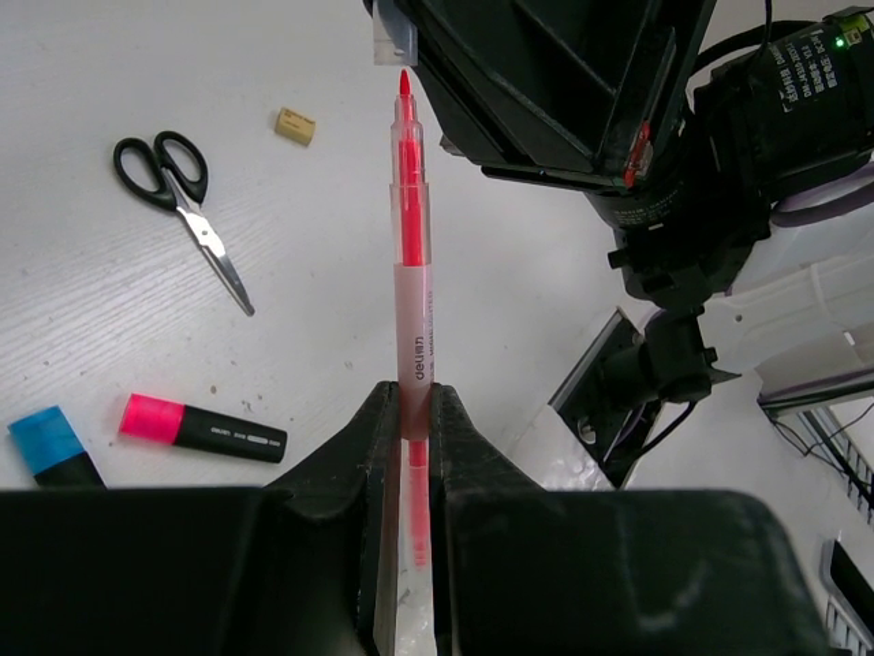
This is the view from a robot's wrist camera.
Operator: Quick question, how long is the pink cap highlighter at column 156, row 420?
[A] 46 millimeters [B] 102 millimeters [C] 69 millimeters
Robot: B
Operator: Give your best guess for how wide the pink cap highlighter at column 156, row 420 is.
Robot: 23 millimeters
Operator: Find the distance between the blue cap highlighter at column 52, row 451 and the scissors at column 178, row 194.
[A] 202 millimeters [B] 427 millimeters
Robot: A
Operator: Range to the scissors?
[A] 203 millimeters [B] 102 millimeters [C] 403 millimeters
Robot: C
Operator: Next, the distance between the pink cap highlighter at column 156, row 420 and the pink pen at column 414, row 310.
[A] 1264 millimeters [B] 122 millimeters [C] 579 millimeters [D] 266 millimeters
Robot: D
